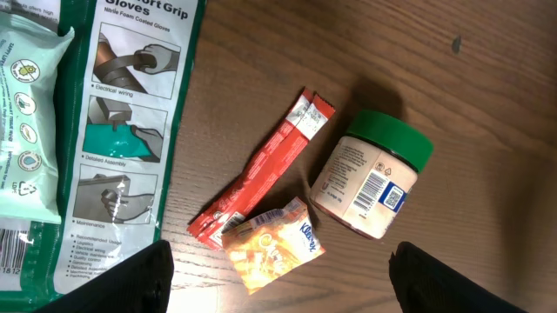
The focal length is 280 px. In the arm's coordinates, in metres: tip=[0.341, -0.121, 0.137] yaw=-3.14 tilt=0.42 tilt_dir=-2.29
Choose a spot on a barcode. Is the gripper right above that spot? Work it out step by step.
Barcode: pixel (12, 243)
Where the gripper would land: (229, 172)
Gap right in the picture ≈ -0.148 m
Gap up in the picture ≈ -0.041 m
Picture right, in the arm's axes = (cos(yaw), sin(yaw)) = (cos(-3.14), sin(-3.14)) = (-1.000, -0.002)
Picture up, in the arm's axes = (-sin(yaw), cos(yaw)) = (0.002, -1.000)
Move = gap right × picture right + gap up × picture up = -0.148 × (-1.000, -0.002) + (-0.041) × (0.002, -1.000) = (0.148, 0.041) m
Goal = tip + move = (0.341, -0.121) + (0.148, 0.041) = (0.489, -0.080) m
Distance to move = √(0.148² + 0.041²) = 0.154 m
Lined up (within 0.02 m)? 0.154 ≥ 0.02, so no
